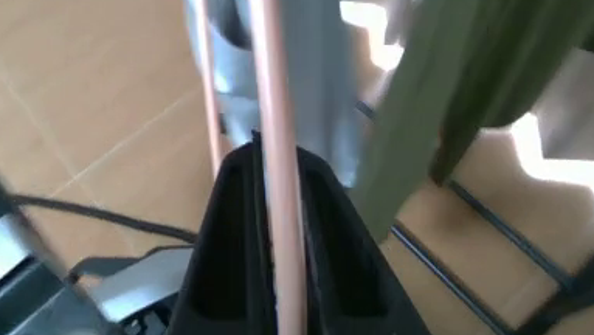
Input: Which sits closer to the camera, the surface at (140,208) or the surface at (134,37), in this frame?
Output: The surface at (140,208).
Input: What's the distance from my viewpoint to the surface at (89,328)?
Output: 401 millimeters.
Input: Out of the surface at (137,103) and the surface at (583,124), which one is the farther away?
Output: The surface at (137,103).
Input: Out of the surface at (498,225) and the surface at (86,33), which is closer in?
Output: The surface at (498,225).
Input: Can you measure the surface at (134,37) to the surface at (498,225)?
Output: 944 millimeters.
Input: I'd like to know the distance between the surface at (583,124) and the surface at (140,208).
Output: 897 millimeters.
